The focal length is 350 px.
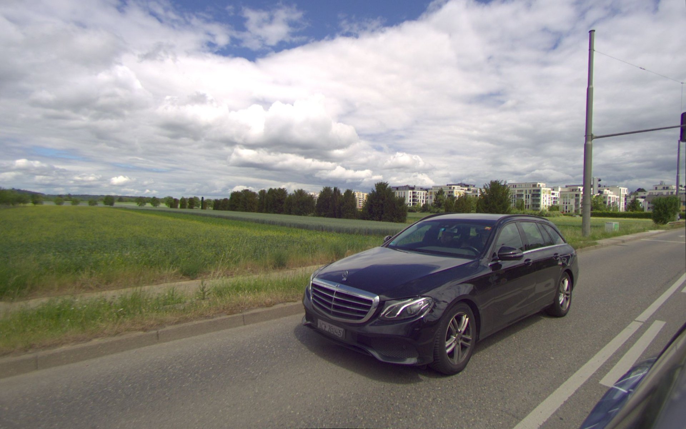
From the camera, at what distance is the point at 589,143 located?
18740 mm

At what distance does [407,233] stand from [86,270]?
964 centimetres

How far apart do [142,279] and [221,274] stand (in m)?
2.30

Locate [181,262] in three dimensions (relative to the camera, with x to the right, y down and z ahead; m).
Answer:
(-5.01, 1.61, 11.33)

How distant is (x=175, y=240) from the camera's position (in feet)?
55.6

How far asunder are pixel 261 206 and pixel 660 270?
7317 centimetres

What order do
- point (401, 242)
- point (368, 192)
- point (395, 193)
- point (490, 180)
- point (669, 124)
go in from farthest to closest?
point (368, 192) → point (395, 193) → point (490, 180) → point (669, 124) → point (401, 242)

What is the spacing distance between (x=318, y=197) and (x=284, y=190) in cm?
1346

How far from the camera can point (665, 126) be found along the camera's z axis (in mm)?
16694

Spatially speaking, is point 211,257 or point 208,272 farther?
point 211,257

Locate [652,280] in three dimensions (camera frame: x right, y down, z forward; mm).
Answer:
(7023, 1514, 7921)

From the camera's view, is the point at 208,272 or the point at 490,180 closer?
the point at 208,272

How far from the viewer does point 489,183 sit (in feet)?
118

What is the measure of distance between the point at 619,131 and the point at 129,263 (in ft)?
73.7

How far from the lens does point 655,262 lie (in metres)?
10.8

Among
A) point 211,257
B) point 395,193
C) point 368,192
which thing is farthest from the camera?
point 368,192

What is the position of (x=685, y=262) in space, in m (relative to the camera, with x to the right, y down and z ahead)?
(10.68, 1.54, 10.93)

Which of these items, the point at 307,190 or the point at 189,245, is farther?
the point at 307,190

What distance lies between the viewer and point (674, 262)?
1085 centimetres

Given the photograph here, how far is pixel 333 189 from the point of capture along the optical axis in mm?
57070

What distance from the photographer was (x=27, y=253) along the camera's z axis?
11543 mm

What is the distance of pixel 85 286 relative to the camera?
947 cm

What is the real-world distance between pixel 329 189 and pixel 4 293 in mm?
50496
